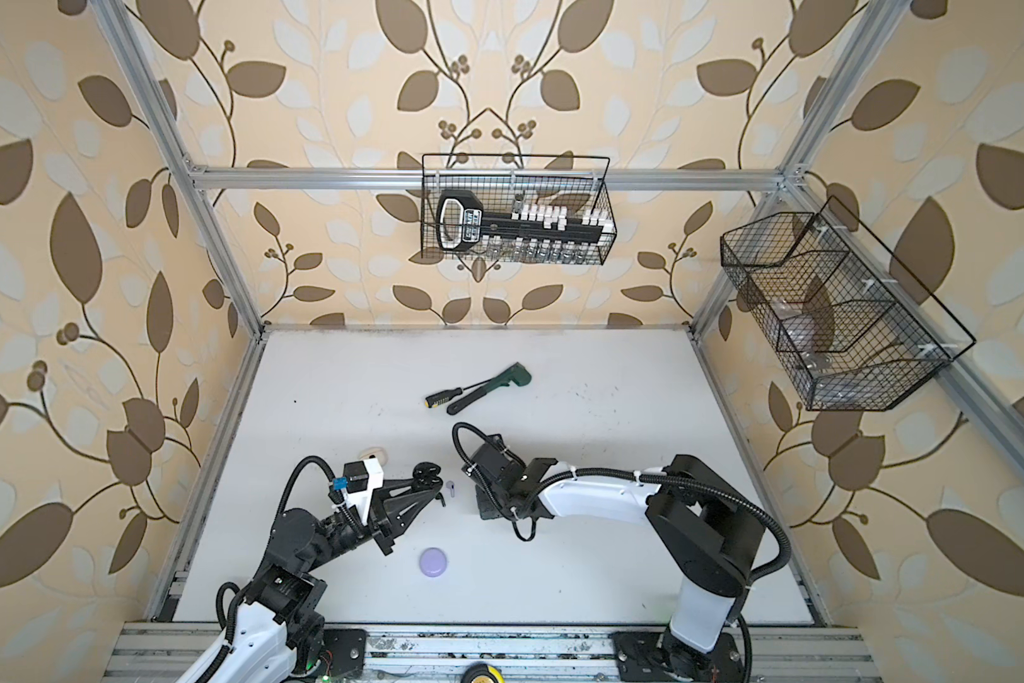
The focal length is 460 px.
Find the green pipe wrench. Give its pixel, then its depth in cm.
(517, 374), 110.9 cm
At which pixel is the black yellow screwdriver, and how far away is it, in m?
(434, 399), 1.052 m
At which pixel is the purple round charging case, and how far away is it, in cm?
(433, 560), 84.7 cm
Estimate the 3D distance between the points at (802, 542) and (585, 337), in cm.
62.3
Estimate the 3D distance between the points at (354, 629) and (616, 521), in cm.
49.7
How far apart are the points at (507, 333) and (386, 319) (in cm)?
32.5
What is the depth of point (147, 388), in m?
0.838
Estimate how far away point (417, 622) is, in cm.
79.0
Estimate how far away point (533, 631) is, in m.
0.779
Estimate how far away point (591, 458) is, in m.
0.988
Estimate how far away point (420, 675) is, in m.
0.739
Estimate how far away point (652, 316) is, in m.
1.232
